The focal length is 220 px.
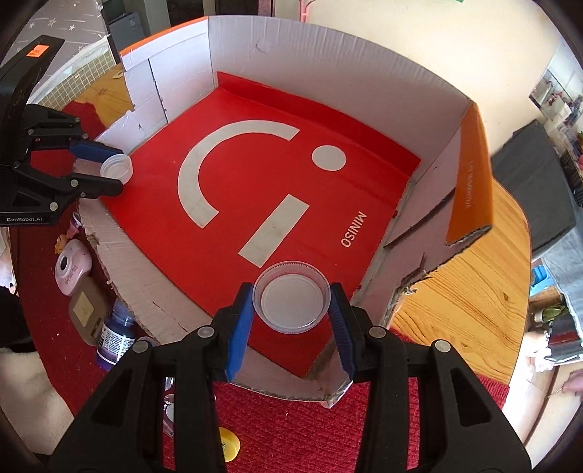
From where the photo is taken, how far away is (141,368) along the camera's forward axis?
48 millimetres

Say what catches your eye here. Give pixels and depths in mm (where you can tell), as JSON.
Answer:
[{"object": "clear round plastic lid", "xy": [292, 297]}, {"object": "brown box", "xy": [86, 313]}, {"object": "cap", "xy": [117, 166], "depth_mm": 151}]

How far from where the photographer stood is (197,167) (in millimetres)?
175

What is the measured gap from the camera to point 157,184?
16.7cm

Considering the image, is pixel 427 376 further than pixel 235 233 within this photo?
No

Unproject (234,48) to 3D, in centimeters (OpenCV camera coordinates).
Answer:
(-6.5, -19.5, 17.2)

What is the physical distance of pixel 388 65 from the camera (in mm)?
125

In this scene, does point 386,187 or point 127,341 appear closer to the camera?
point 127,341

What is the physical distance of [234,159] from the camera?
0.591ft

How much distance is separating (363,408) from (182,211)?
203mm

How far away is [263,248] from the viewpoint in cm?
15.3

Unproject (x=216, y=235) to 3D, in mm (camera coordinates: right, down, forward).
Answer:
(-57, 2, 154)

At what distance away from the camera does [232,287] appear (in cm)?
14.1

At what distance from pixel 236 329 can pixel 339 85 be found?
19.5cm

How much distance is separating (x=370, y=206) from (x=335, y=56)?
131 millimetres

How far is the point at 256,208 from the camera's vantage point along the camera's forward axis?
0.164m

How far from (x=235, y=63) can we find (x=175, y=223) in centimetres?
18.2

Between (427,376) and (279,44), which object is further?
(279,44)
